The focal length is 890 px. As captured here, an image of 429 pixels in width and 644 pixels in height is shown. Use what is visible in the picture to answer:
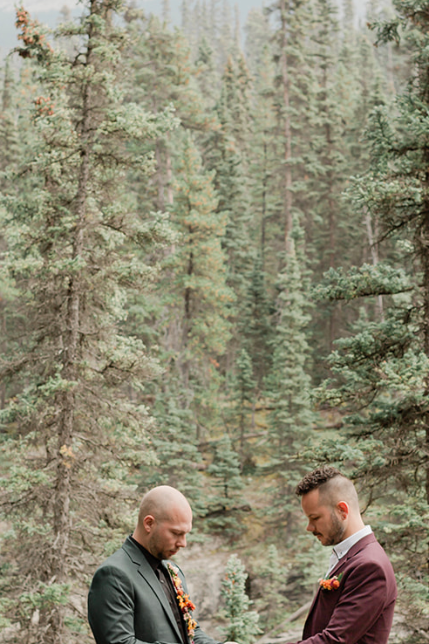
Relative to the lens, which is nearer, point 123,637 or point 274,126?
point 123,637

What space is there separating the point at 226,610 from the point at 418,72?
24.2ft

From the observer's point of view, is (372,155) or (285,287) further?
(285,287)

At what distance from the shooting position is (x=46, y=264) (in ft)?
43.7

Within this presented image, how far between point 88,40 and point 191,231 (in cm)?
1799

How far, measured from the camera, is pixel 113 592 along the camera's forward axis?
3.90 meters

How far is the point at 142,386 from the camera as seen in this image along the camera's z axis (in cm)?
1444

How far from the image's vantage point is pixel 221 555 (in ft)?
95.7

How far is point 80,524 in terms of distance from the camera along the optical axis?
1347cm

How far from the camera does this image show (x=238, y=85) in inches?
2048

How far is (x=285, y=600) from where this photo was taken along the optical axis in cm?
2672

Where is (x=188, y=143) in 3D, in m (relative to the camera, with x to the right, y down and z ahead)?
(-0.93, -6.55, 32.89)

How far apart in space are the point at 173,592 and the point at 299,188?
31.7 meters

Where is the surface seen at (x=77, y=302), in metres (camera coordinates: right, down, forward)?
(-2.07, -0.29, 13.46)

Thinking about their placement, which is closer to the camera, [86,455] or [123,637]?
[123,637]

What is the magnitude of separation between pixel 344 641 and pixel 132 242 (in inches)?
437

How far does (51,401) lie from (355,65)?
54.0 m

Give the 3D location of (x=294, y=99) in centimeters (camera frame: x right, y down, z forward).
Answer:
(378, -1049, 4211)

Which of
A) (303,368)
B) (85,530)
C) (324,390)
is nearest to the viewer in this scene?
(324,390)

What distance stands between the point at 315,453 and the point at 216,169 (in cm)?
3173

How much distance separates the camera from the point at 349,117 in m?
45.2

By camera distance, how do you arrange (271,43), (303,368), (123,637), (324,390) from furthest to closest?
(271,43) > (303,368) > (324,390) > (123,637)

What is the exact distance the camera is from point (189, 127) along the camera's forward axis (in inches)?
1514
